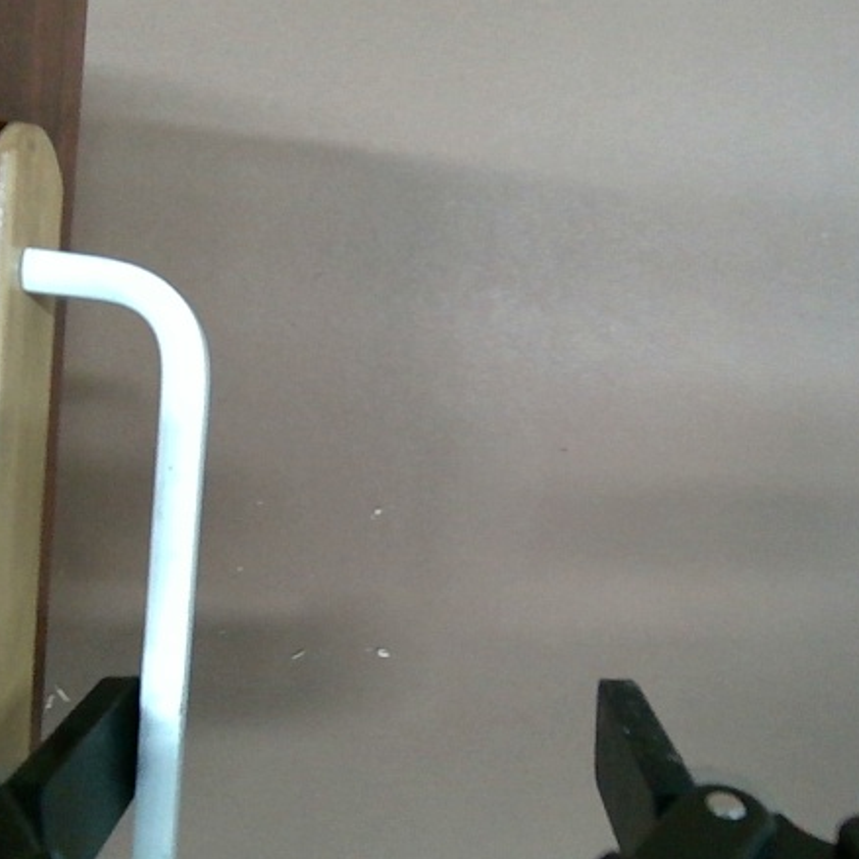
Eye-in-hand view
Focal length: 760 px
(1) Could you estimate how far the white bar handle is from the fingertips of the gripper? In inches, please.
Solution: About 4.4 inches
